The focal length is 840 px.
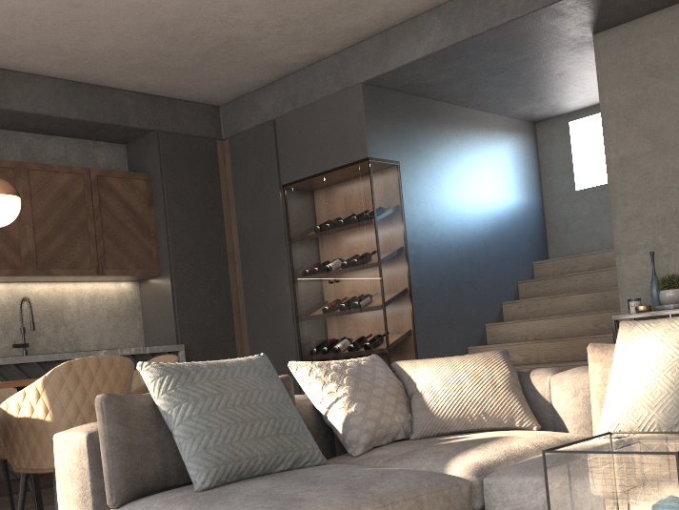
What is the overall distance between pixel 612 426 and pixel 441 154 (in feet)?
14.7

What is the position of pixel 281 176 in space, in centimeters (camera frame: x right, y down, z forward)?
(-48, -64, 711)

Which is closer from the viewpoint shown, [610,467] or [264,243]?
[610,467]

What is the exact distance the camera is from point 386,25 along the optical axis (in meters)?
6.23

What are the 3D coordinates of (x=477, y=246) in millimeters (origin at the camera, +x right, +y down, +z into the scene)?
(1182, -70, 7232)

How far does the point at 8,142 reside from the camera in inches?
267

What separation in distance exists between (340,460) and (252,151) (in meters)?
4.63

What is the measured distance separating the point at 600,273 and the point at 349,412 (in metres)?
4.44

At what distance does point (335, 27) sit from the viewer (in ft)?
20.2

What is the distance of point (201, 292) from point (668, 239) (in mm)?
3761

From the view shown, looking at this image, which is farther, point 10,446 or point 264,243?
point 264,243

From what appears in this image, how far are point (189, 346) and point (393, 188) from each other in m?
2.16

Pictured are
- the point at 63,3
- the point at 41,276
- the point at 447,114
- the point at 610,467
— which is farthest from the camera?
the point at 447,114

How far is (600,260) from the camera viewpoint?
7.33m

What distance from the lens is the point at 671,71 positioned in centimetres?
554

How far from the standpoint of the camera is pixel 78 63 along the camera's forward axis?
6.38 metres

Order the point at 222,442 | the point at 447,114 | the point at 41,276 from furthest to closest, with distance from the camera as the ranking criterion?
the point at 447,114
the point at 41,276
the point at 222,442

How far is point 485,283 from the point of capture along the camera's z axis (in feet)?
23.7

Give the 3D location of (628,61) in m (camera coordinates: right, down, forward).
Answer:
(1.93, -1.28, 5.76)

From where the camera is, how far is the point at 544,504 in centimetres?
238

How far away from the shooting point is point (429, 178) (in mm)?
6900

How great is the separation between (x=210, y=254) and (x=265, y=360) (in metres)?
4.47

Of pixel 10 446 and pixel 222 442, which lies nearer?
pixel 222 442
